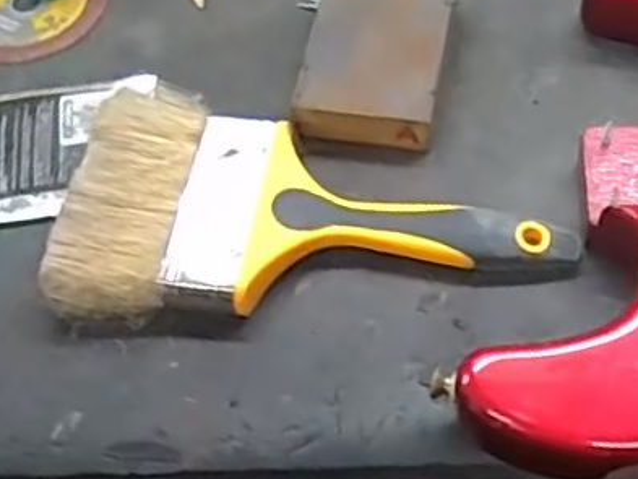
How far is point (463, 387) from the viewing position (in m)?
0.36

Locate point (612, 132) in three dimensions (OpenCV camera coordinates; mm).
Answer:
(140, -51, 424)

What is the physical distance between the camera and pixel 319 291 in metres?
0.43

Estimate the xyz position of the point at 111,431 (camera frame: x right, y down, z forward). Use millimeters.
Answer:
(-86, 81, 408)

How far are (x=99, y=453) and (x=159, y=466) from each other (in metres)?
0.03

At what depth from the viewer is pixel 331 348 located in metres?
0.41

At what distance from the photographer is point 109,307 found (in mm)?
418

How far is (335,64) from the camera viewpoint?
0.46 meters

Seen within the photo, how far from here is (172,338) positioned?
0.43m

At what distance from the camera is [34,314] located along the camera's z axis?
0.44 meters

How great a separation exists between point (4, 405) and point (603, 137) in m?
0.29

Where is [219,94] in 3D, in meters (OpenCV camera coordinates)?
(-0.052, -0.079, 0.511)

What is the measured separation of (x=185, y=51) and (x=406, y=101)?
143 millimetres

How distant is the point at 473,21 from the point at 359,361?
0.21 metres

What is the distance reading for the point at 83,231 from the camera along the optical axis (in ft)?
1.39

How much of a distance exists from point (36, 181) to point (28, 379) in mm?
105

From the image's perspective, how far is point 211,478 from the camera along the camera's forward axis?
1.323 feet

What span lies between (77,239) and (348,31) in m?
0.17
